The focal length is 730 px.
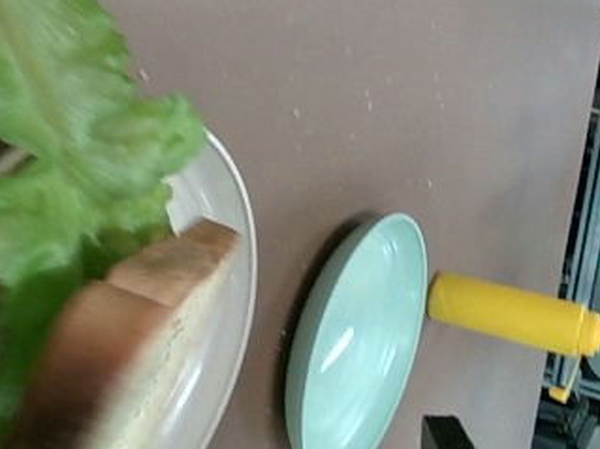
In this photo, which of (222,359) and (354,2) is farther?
(354,2)

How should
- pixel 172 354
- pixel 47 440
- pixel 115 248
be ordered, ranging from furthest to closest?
pixel 115 248, pixel 172 354, pixel 47 440

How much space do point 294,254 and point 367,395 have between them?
0.199m

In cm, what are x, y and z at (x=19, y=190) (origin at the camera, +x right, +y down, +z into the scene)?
(-7.9, -0.9, 20.1)

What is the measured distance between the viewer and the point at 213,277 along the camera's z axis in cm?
21.6

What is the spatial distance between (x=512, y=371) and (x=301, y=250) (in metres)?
0.867

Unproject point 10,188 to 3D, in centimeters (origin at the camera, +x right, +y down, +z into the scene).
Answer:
(-8.1, -1.0, 19.9)

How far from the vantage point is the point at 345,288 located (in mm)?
538

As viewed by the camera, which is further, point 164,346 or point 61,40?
point 61,40

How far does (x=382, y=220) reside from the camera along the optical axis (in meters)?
0.528

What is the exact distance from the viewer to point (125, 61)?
232mm

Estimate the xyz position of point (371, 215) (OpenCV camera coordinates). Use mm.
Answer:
(54, -8, 567)

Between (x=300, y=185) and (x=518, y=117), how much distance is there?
538mm

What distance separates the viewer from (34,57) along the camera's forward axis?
204 millimetres

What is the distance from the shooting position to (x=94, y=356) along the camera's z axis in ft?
0.550

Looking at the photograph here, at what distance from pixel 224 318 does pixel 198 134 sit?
0.144m

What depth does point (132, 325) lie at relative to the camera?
17.3cm

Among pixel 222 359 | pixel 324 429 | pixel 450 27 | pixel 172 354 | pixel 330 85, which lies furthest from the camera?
pixel 450 27

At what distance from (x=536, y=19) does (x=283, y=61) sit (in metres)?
0.596

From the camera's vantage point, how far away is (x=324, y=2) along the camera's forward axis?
0.428 meters

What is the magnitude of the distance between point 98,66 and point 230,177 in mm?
128

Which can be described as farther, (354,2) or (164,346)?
(354,2)

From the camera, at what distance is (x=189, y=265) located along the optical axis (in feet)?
0.675
